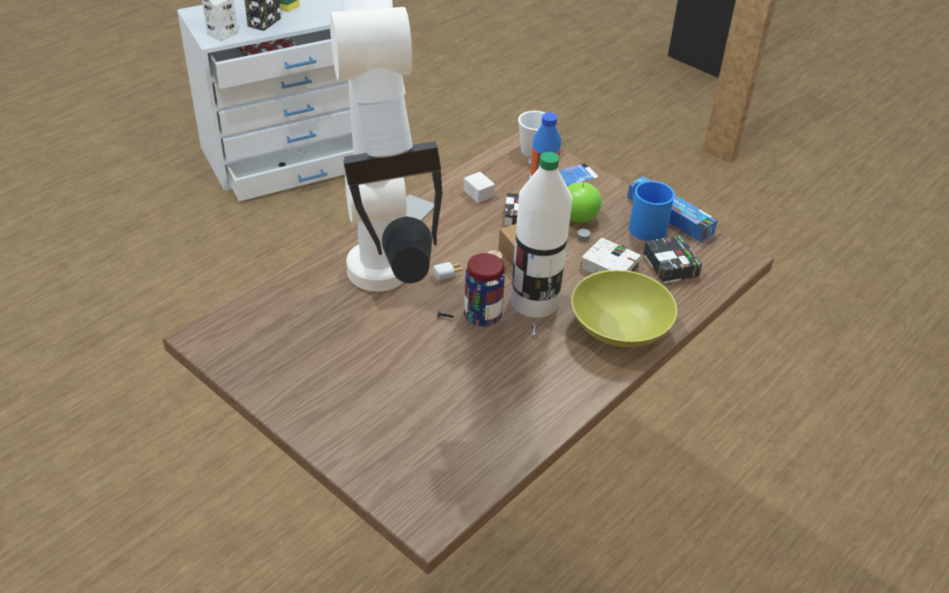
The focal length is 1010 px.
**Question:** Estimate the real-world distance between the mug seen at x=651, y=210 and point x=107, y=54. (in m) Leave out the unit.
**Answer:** 3.14

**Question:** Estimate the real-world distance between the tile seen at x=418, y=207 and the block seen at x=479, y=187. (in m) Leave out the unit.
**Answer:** 0.13

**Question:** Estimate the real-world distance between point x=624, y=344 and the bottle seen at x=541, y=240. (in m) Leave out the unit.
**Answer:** 0.22

